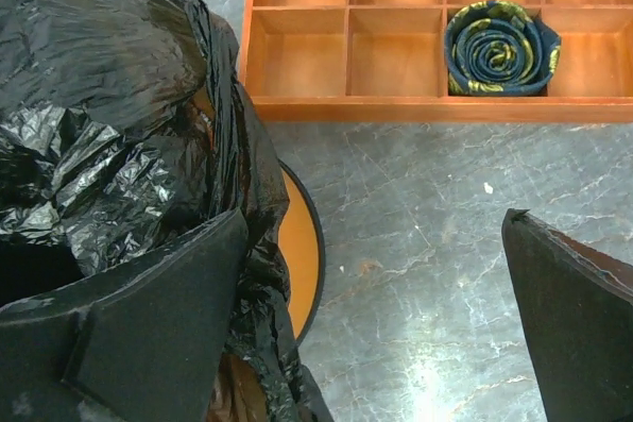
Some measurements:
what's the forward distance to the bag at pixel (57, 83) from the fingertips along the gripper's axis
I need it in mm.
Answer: 26 millimeters.
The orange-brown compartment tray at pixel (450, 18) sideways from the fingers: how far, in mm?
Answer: Right: 65 millimeters.
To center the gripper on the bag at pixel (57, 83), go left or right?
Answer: Left.
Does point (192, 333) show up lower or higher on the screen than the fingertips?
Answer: Lower.
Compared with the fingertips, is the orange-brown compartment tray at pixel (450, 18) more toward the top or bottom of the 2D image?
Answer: Top.
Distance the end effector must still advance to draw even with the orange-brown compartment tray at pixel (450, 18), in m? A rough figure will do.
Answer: 0.27 meters.
